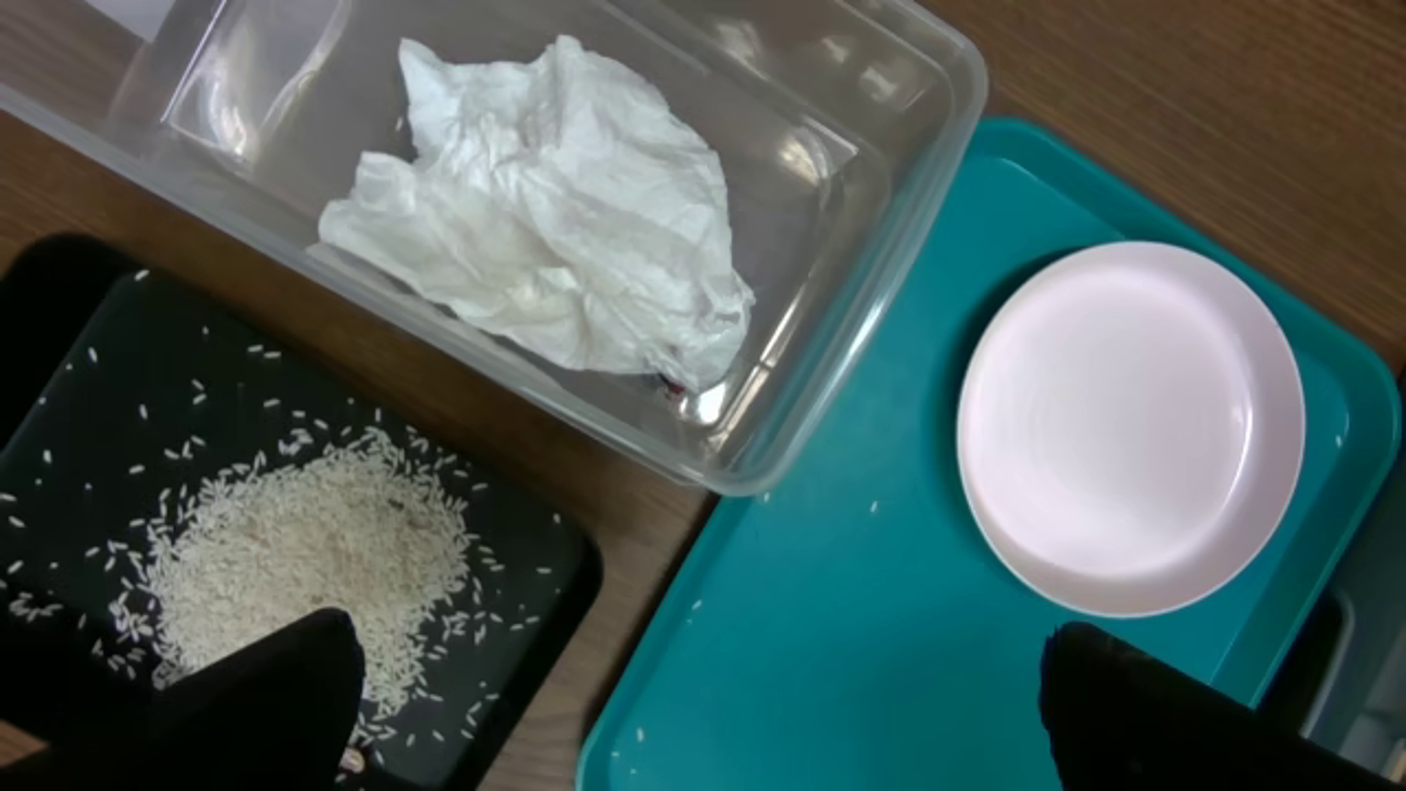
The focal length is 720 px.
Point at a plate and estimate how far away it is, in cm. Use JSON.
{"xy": [1130, 414], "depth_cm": 37.3}
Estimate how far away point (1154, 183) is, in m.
0.375
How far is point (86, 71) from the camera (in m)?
0.310
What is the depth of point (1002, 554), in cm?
35.5
